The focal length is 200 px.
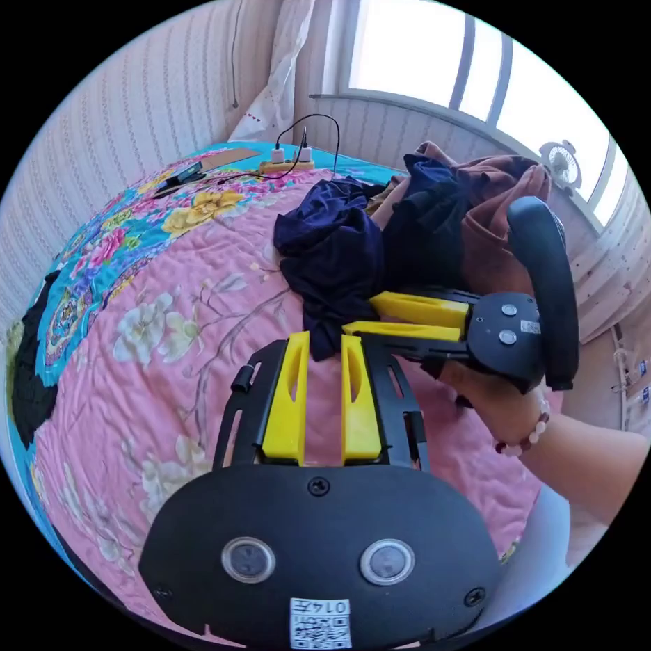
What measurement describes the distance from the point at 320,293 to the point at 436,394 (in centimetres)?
20.5

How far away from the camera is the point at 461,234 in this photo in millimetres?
202

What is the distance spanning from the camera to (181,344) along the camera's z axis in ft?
0.730

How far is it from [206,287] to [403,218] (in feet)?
1.042

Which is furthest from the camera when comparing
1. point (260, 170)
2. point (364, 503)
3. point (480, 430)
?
point (260, 170)

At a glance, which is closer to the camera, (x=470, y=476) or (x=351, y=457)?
(x=351, y=457)

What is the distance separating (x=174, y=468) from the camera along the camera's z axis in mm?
155

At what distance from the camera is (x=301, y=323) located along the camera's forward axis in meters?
0.260

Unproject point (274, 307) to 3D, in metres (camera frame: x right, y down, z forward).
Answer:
(-0.071, -0.025, 0.267)

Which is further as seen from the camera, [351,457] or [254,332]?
[254,332]

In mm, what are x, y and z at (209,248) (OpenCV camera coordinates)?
(-230, -153, 331)

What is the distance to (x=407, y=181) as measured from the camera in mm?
290

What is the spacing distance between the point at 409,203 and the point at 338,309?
18.5 cm

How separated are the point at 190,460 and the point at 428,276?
390 mm

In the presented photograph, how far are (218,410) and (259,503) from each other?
0.196 meters

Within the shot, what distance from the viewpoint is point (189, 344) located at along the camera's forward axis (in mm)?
224

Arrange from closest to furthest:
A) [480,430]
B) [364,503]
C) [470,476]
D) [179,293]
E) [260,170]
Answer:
[364,503], [470,476], [480,430], [179,293], [260,170]

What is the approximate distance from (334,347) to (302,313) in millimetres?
66

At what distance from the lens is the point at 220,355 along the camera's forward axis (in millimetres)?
223

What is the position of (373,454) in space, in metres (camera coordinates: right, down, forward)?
(0.017, 0.045, 0.058)

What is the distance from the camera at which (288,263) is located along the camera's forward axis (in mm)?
298

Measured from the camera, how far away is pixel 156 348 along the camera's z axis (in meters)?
0.216
